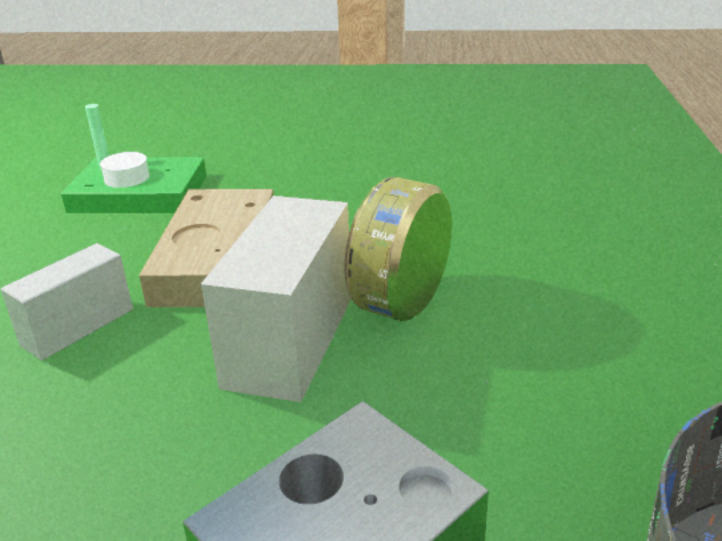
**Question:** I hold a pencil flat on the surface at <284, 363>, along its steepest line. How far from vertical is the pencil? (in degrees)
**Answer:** Roughly 0 degrees

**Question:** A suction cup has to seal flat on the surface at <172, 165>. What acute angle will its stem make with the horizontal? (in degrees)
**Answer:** Roughly 89 degrees

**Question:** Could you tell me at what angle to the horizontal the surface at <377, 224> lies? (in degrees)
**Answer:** Roughly 43 degrees

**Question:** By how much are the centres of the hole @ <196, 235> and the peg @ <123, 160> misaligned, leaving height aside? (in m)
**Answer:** Roughly 0.140 m

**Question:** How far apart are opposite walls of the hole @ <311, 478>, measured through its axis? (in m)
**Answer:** Roughly 0.024 m

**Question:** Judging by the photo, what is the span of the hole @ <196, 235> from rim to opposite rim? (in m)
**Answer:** Roughly 0.033 m

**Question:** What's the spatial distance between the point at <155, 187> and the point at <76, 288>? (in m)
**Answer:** Roughly 0.174 m

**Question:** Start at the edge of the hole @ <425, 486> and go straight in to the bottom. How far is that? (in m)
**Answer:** Roughly 0.005 m

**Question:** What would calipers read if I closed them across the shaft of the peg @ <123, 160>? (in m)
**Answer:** Roughly 0.036 m

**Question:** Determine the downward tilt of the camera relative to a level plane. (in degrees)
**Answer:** Roughly 32 degrees

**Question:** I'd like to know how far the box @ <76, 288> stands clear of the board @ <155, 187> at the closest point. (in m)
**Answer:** Roughly 0.122 m

